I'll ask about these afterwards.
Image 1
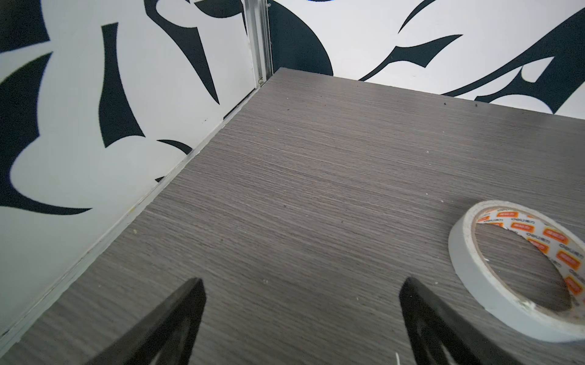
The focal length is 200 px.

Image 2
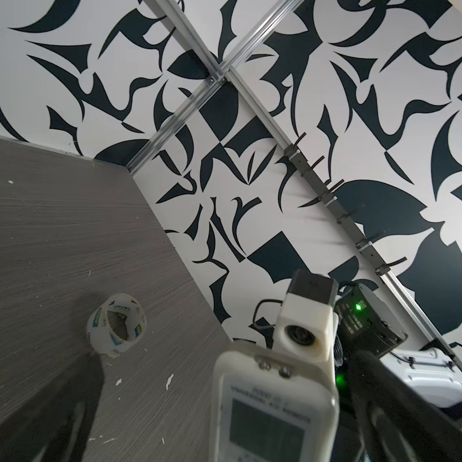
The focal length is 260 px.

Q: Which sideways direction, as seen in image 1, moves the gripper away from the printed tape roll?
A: Left.
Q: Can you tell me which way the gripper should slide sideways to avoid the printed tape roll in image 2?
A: Right.
